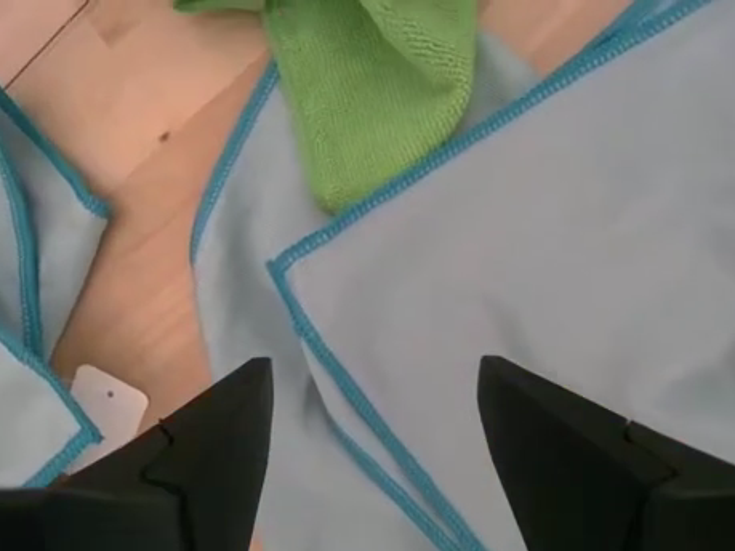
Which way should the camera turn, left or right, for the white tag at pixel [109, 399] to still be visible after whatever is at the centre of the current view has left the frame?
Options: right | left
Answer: left
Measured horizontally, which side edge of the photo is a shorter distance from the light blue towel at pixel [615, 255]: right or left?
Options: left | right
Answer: right
